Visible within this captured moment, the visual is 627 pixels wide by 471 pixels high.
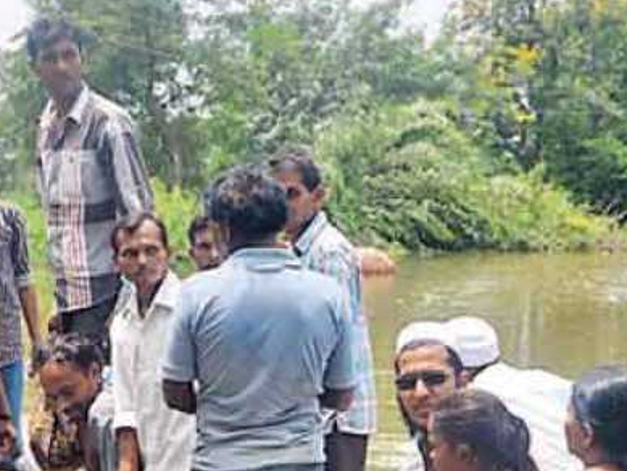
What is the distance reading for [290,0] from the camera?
107 ft

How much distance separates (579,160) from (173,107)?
47.4 ft

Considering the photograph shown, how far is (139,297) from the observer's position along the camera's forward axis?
4.22 m

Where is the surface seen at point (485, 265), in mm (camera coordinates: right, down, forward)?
(3115, 539, 25584)

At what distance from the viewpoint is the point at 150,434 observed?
4.13 m

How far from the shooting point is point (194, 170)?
28973 mm

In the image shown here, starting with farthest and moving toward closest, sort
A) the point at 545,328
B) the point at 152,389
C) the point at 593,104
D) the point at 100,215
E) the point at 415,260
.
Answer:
the point at 593,104
the point at 415,260
the point at 545,328
the point at 100,215
the point at 152,389

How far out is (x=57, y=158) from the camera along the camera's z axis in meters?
5.01

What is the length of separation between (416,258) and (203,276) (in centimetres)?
2378

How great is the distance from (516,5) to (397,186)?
571 inches

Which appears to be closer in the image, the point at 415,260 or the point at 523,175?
the point at 415,260

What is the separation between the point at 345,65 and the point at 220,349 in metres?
29.0

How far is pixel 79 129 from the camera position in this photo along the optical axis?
494 cm

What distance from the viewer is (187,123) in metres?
28.9

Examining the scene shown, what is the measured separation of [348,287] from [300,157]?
45 centimetres

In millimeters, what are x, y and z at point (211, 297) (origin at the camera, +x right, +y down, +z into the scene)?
(-254, 155, 3495)

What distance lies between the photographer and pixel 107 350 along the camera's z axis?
4.90m

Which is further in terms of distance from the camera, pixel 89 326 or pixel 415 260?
pixel 415 260

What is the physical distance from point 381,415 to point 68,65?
4.78 metres

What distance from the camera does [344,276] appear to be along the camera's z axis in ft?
14.6

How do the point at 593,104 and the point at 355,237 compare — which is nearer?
the point at 355,237

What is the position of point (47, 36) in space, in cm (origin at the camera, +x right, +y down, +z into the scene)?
(-93, -70, 485)

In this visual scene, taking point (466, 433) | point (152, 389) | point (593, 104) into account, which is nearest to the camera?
point (466, 433)
